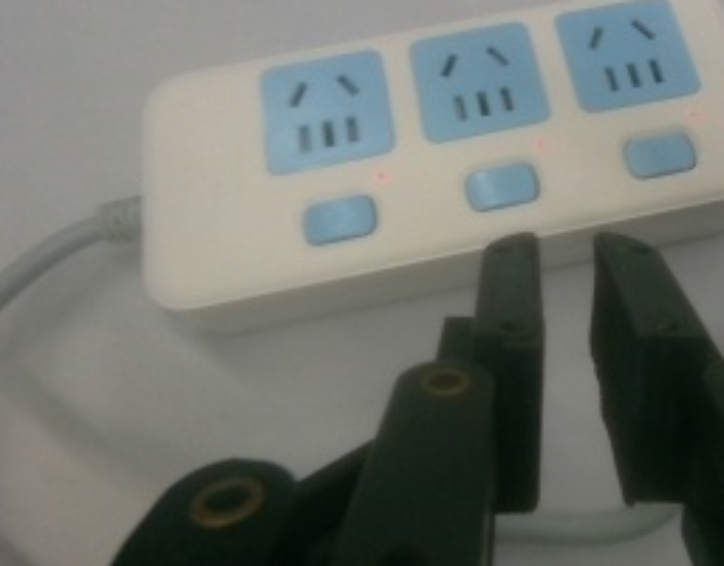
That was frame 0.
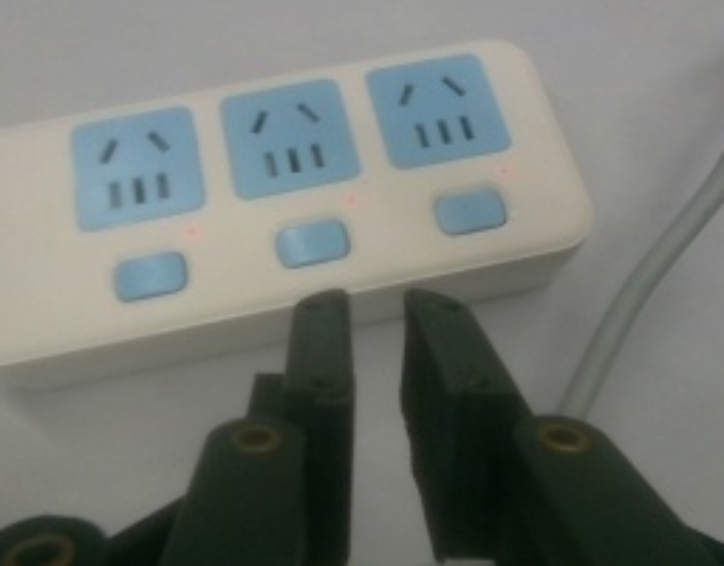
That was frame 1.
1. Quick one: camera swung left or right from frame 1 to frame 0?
left
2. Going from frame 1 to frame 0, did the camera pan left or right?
left
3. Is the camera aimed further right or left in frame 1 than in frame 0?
right
